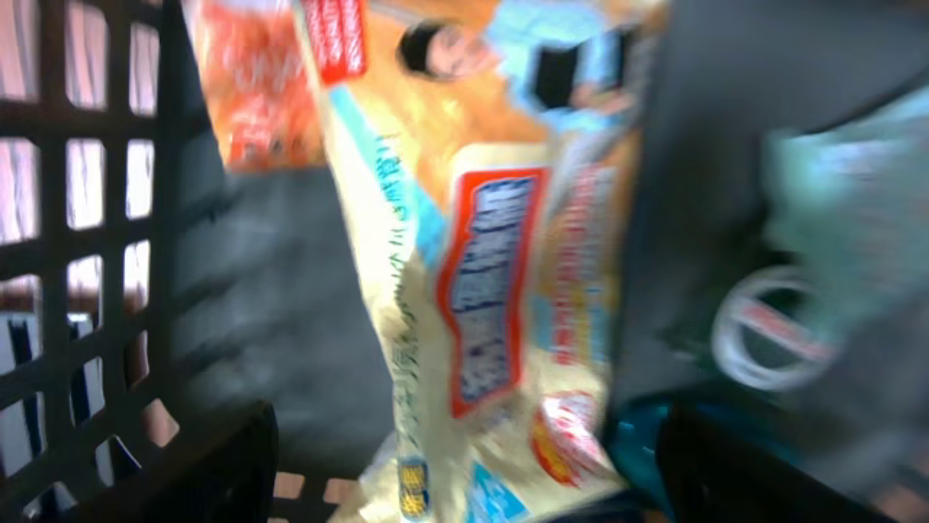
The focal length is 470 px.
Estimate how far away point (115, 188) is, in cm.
14.7
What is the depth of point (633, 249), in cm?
20.8
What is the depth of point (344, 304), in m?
0.201
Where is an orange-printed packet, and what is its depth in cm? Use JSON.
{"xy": [243, 37], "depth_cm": 14.9}
